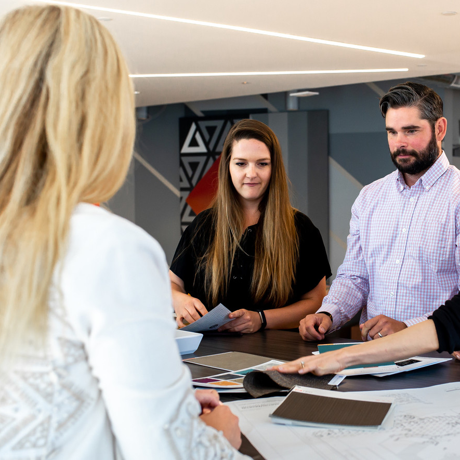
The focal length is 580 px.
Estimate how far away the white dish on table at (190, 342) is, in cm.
183.1
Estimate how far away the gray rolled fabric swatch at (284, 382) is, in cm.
140.0
